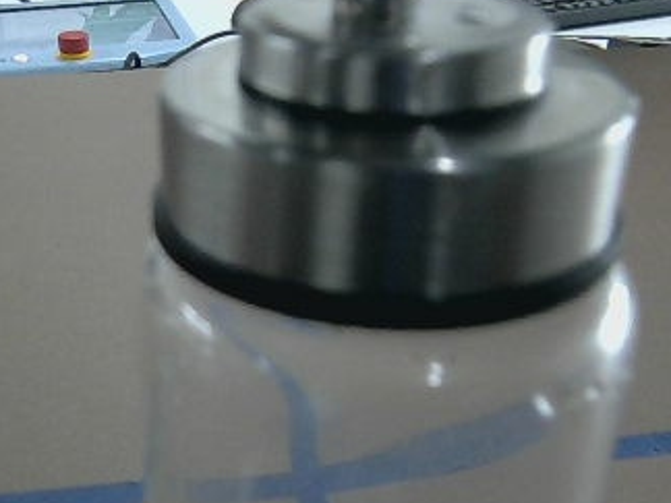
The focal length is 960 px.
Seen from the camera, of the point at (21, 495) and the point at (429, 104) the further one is the point at (21, 495).
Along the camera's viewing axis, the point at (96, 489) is 27.7 cm out.
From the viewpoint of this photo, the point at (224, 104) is 22.1 cm away.
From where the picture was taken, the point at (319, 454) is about 23.3 cm away.
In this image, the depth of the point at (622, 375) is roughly 33.4 cm.
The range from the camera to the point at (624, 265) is 42.1 cm.
